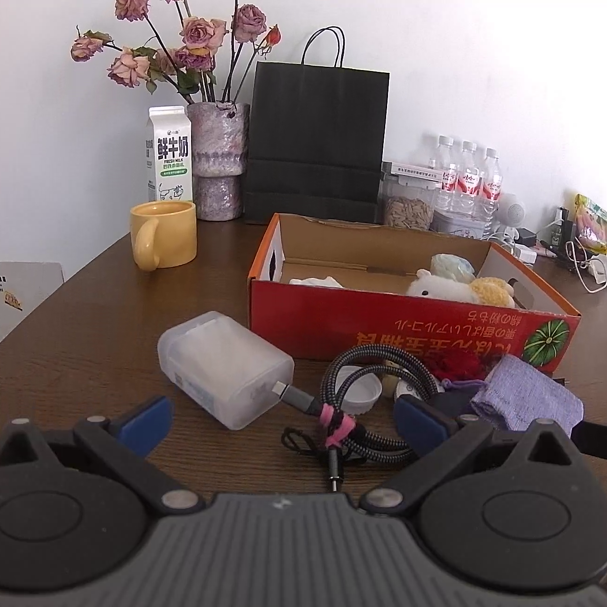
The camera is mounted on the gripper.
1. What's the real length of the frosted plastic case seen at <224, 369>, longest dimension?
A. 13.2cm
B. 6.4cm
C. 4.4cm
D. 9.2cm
D
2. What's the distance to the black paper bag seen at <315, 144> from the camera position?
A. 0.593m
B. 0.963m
A
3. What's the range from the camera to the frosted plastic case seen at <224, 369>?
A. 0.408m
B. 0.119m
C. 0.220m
C
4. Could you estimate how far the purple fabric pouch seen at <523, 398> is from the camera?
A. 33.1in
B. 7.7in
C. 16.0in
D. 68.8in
B
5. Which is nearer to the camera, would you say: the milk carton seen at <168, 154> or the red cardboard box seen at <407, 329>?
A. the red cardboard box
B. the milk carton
A
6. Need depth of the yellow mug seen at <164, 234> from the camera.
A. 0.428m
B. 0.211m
A
